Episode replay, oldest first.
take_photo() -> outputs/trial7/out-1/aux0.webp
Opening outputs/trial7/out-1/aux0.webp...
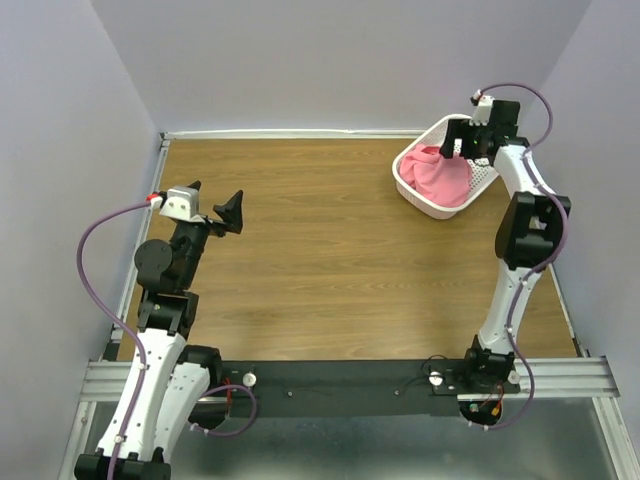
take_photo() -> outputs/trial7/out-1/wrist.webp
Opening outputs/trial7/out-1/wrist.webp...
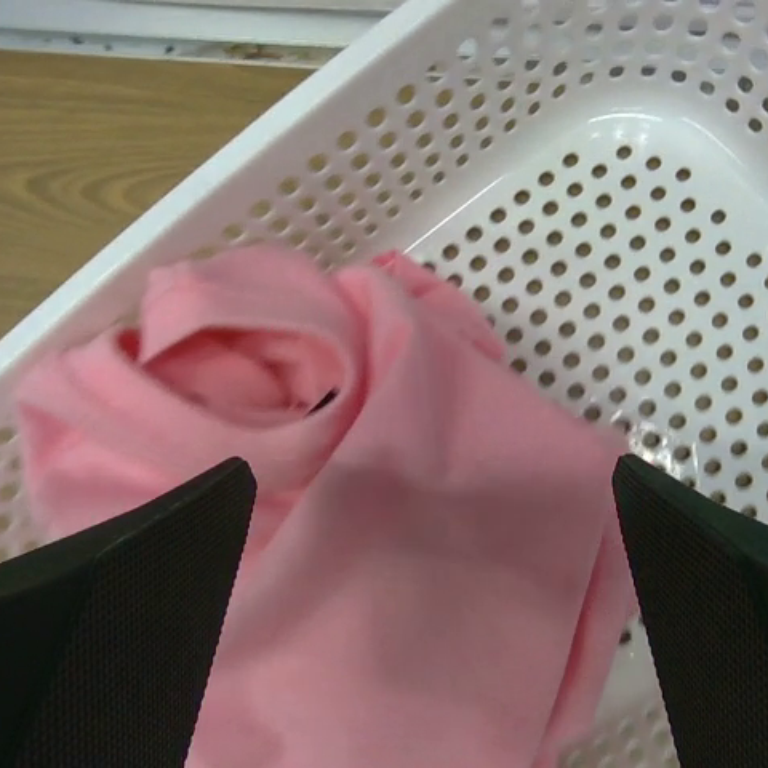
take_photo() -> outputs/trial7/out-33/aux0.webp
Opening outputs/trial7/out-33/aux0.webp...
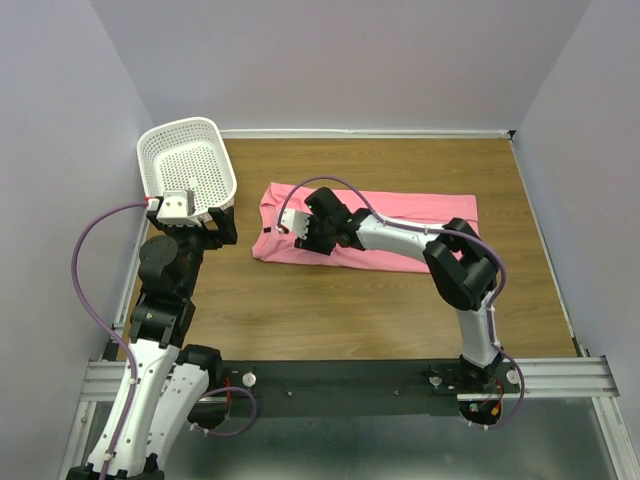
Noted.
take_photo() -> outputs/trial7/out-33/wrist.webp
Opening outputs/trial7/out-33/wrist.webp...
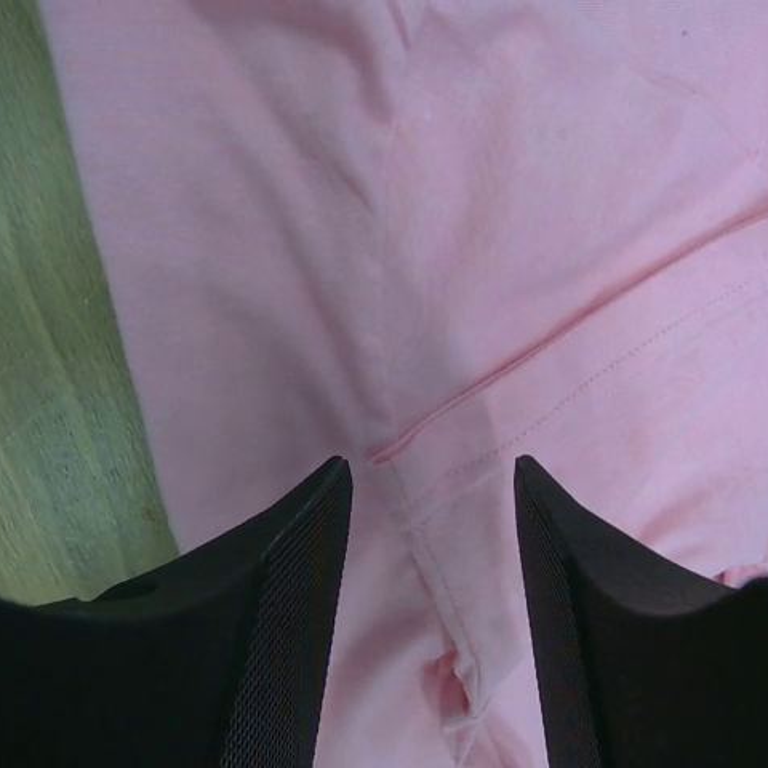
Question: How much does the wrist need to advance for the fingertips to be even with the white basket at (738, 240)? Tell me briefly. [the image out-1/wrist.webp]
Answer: Looks like 12.6cm.

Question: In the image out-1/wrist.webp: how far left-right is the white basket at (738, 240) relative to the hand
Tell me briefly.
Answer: 12.1cm right to line up with the white basket at (738, 240).

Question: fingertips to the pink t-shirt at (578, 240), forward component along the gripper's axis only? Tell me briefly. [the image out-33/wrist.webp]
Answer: 5.7cm in the pointing direction.

